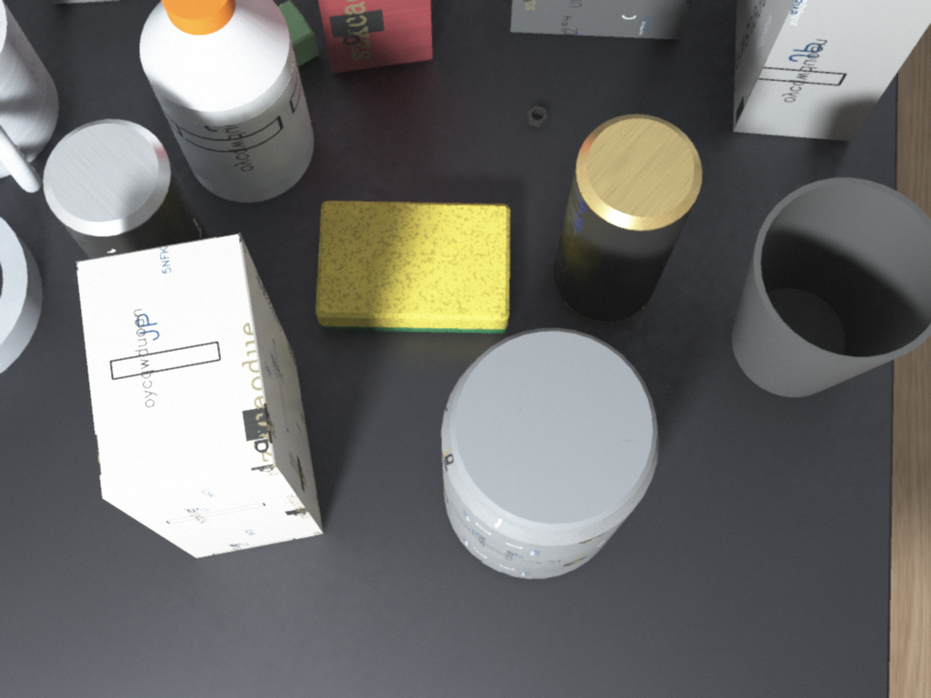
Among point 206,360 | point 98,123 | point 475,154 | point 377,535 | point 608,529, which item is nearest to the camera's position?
point 206,360

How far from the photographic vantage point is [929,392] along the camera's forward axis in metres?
1.298

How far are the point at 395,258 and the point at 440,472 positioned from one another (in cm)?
10.9

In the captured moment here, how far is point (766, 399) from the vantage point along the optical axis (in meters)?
0.637

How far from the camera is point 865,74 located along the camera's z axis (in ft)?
2.004

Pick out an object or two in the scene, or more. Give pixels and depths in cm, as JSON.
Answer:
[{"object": "box", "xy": [196, 397], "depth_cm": 45.9}, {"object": "cup", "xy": [834, 286], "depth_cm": 63.3}]

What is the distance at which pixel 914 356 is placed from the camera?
130.9 cm

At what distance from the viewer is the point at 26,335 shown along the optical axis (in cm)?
63.8

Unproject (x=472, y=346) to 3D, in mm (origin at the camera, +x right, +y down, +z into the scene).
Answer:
(3, -1, 644)

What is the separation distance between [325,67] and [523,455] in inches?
11.81

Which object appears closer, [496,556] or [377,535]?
[496,556]

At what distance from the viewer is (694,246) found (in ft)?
2.166

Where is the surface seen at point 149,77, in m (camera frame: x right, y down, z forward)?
(-0.143, -0.123, 0.570)

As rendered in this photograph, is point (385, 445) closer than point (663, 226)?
No

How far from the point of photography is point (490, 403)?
48.8 centimetres

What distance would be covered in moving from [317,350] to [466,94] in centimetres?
16.4

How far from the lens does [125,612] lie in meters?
0.605

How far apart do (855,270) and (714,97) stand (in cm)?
13.5
